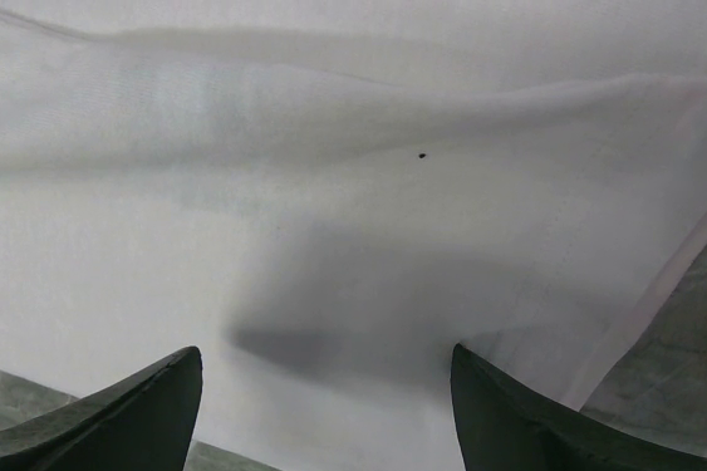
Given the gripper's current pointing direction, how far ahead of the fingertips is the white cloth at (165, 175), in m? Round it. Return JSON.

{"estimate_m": 0.04}

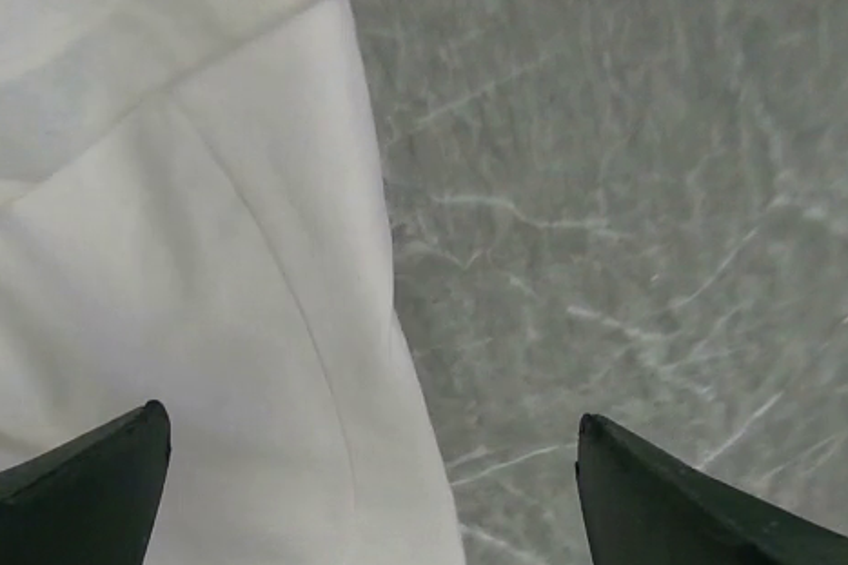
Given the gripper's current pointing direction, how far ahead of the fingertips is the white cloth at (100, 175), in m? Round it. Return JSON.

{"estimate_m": 0.12}

